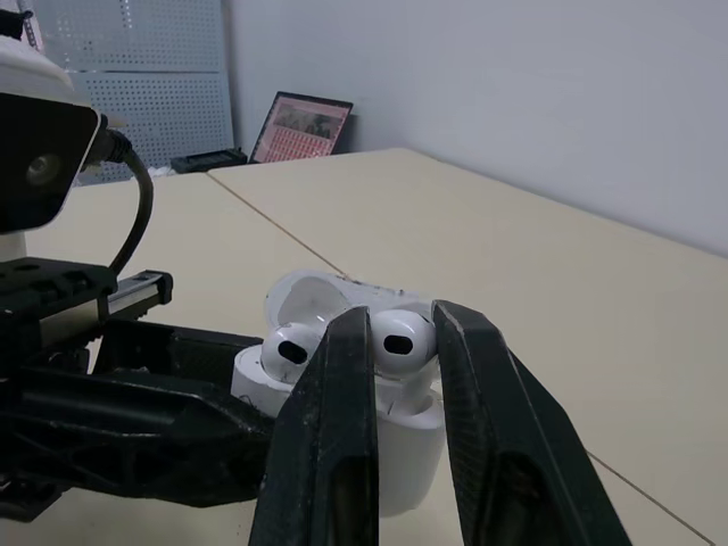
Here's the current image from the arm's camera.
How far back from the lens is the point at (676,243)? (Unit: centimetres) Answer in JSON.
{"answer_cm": 56.4}
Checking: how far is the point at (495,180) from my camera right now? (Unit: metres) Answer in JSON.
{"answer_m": 0.762}
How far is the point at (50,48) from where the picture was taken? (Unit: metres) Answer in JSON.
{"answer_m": 1.011}
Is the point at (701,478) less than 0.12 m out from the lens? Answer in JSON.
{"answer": false}
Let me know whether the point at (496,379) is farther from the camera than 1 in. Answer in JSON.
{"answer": true}
